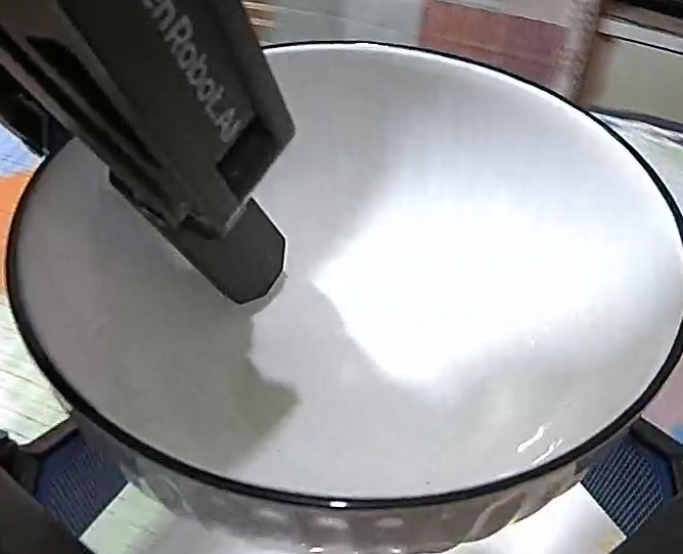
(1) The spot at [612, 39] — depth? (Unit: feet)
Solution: Roughly 4.0 feet from the viewpoint.
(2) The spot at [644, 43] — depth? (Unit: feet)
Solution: Roughly 3.9 feet from the viewpoint.
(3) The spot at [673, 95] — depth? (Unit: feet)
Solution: Roughly 4.1 feet from the viewpoint.
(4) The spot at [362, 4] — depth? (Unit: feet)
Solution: Roughly 4.3 feet from the viewpoint.
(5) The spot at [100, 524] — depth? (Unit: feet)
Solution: Roughly 0.9 feet from the viewpoint.
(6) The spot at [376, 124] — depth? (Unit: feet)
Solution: Roughly 0.6 feet from the viewpoint.
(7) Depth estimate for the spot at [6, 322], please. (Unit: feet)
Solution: The spot at [6, 322] sits about 1.2 feet away.
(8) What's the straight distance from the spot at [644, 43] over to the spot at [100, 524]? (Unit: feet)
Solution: My estimate is 4.0 feet.
